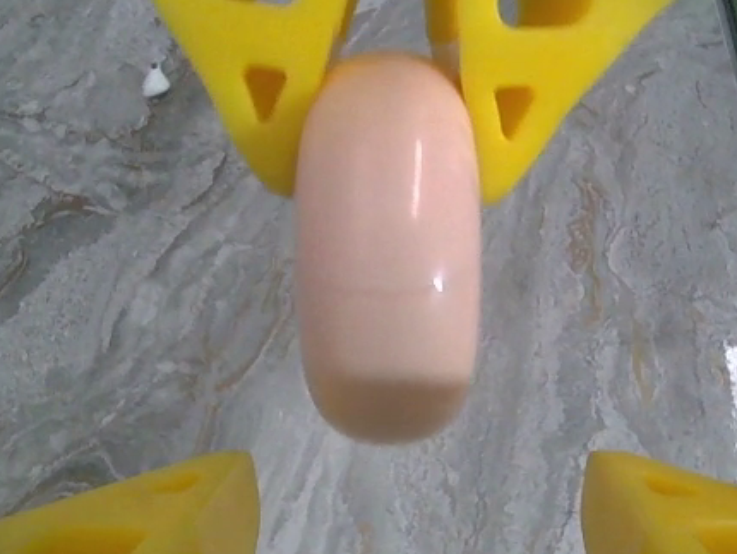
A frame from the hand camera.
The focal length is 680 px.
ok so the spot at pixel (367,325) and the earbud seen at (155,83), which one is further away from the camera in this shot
earbud seen at (155,83)
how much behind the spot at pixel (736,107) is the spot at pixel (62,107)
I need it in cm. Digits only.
8.6
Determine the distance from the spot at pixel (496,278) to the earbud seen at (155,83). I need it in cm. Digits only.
23.4
